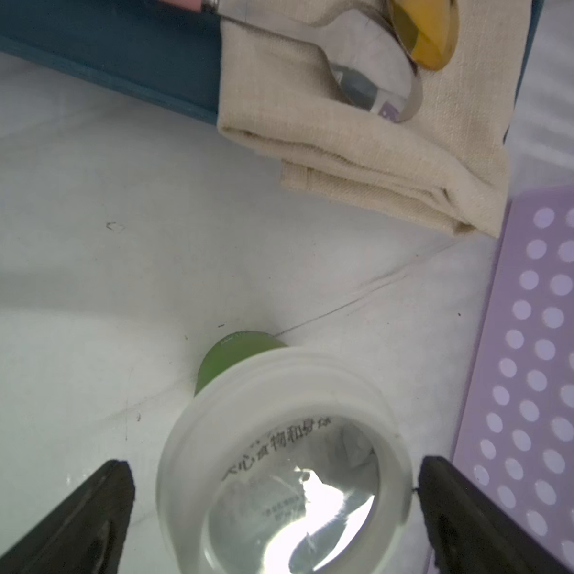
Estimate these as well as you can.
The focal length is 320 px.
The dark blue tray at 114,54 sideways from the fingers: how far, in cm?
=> Looks like 5.2 centimetres left.
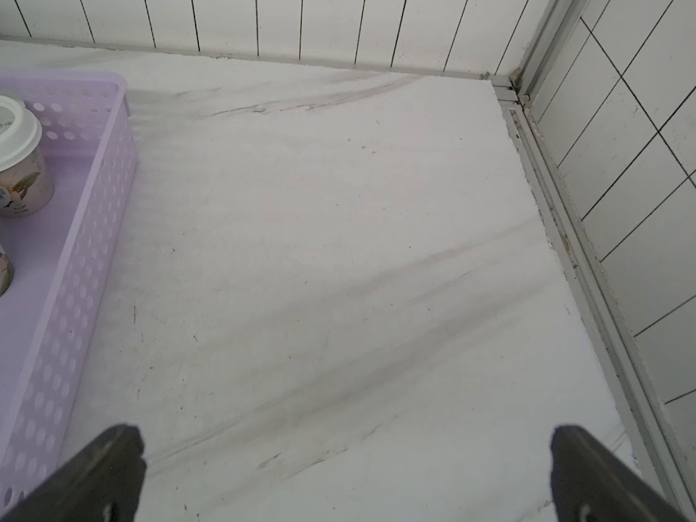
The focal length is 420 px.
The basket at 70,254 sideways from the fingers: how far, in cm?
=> Looks like 17.8 centimetres left.
